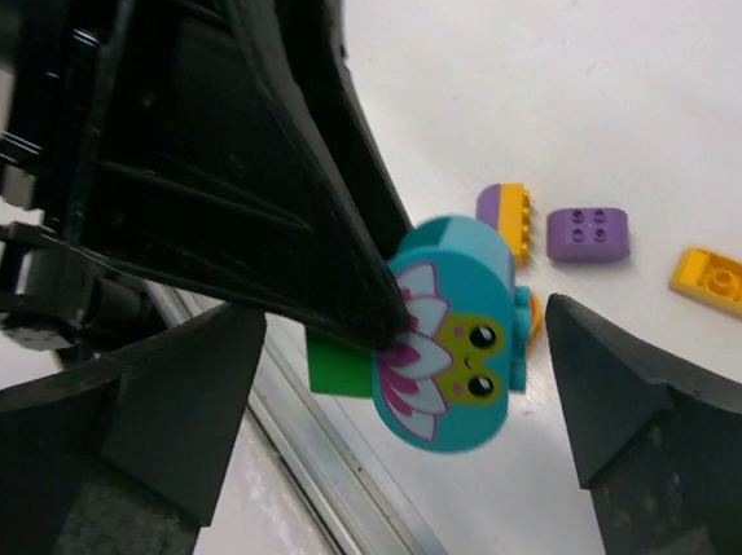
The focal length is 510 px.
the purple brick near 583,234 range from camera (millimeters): 382
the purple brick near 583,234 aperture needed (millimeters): 42
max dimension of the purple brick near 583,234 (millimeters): 60
